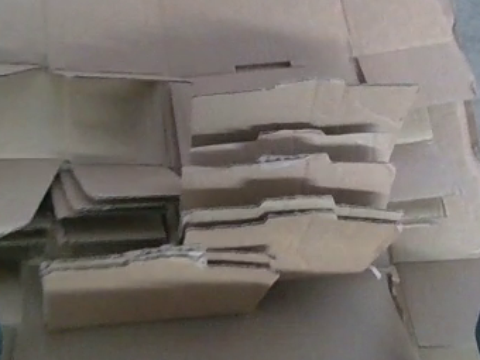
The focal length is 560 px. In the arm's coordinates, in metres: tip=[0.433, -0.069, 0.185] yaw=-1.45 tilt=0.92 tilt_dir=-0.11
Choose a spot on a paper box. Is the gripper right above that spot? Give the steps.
Paper box: pixel (160, 284)
Where the gripper would land: (139, 351)
Gap right in the image ≈ 0.005 m
Gap up in the image ≈ 0.023 m
Image right, in the arm's axes = (cos(yaw), sin(yaw)) = (cos(-1.45), sin(-1.45)) = (0.121, -0.993)
Image up, in the arm's axes = (-sin(yaw), cos(yaw)) = (0.993, 0.121)
Move = gap right * image right + gap up * image up = 0.005 * (0.121, -0.993) + 0.023 * (0.993, 0.121) = (0.023, -0.002) m
Goal = tip + move = (0.433, -0.069) + (0.023, -0.002) = (0.456, -0.071) m
Distance to move = sqrt(0.023^2 + (-0.002)^2) = 0.023 m
Lined up (within 0.02 m)? 0.023 >= 0.02, so no
